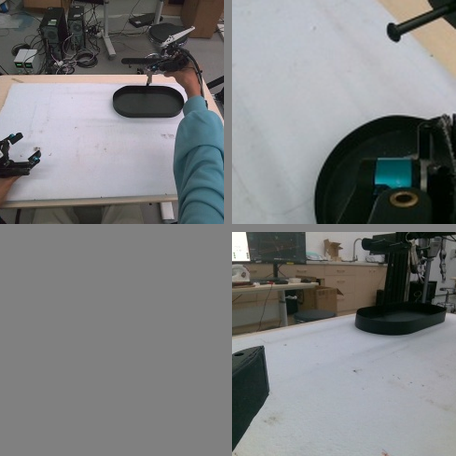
Input: The black oval tray @ <346, 172> — depth?
Output: 0.319 m.
Input: Kindly provide the distance between the spot at <361, 223> and the black oval tray @ <346, 172>.
Output: 0.244 m.
Input: Compare the depth of the spot at <265, 20> and the spot at <310, 105>; which is closer to the camera?
Output: The spot at <310, 105>.
Input: Depth reading at the spot at <332, 200>?
Output: 0.306 m.
Input: Need to know if the spot at <300, 42> is further from the camera than the spot at <424, 141>. True or false?
Output: True.
Input: Tell me how far into the scene the spot at <361, 223> sits, measured from the camera.
Output: 0.077 m.
